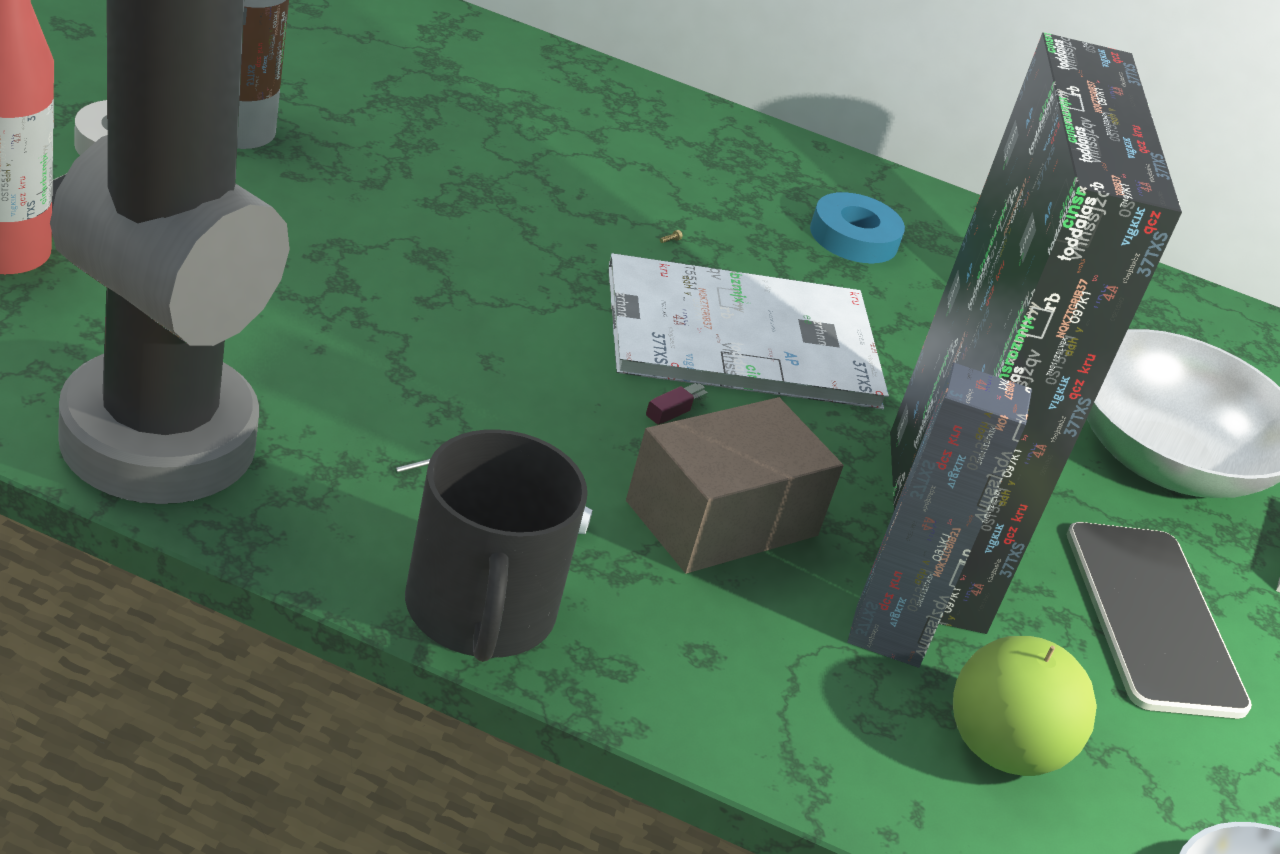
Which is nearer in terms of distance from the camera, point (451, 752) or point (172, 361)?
point (172, 361)

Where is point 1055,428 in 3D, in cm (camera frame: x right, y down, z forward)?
(22.8, 0.1, 99.2)

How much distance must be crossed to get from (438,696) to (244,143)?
53.5 centimetres

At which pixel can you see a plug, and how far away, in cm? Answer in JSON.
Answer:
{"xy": [675, 403], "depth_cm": 118.1}

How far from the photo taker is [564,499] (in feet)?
3.28

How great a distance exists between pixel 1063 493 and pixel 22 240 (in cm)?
70.1

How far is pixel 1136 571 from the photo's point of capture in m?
1.15

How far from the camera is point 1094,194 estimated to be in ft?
2.96

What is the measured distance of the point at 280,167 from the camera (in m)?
1.33

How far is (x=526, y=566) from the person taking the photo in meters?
0.95

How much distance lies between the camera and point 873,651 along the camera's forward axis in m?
1.05

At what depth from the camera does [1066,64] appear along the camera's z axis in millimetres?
1016

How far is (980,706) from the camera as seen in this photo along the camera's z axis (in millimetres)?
969

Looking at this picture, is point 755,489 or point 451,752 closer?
point 755,489

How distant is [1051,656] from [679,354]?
363mm

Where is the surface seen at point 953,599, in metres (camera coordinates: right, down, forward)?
(0.186, 0.102, 1.073)

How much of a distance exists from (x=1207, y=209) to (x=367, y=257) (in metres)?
0.68

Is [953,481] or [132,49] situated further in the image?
[953,481]
